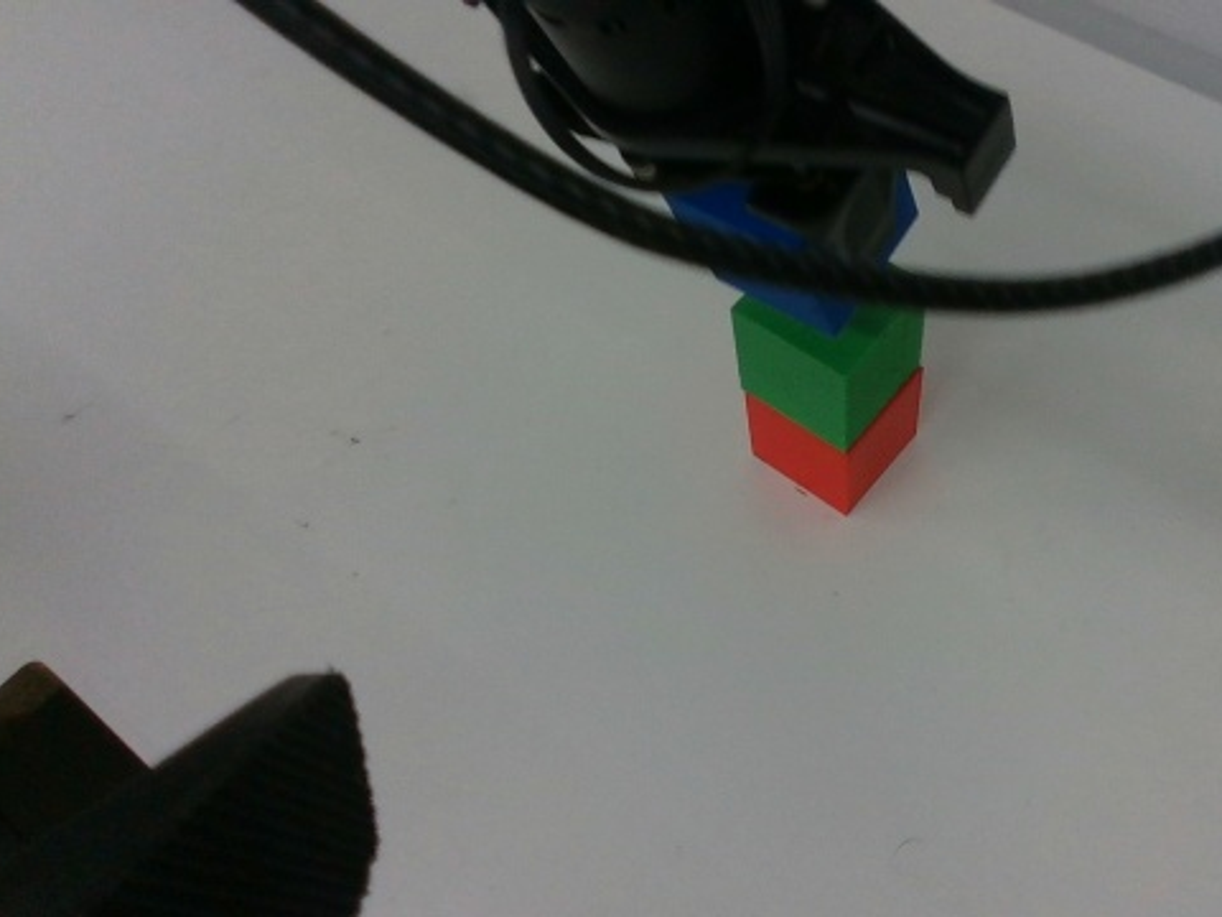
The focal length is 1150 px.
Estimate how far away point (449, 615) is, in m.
0.451
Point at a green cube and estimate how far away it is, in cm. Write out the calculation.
Location: (828, 380)
Opposite edges: (740, 370), (905, 381)
Size in the image = sqrt((905 - 740)^2 + (381 - 370)^2) = 165 px
Physical size ≈ 6.1 cm
Distance = focal length * physical size / size in the image = 1150 * 6.1 / 165 = 42.5 cm
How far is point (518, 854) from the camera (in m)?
0.405
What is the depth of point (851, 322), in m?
0.393
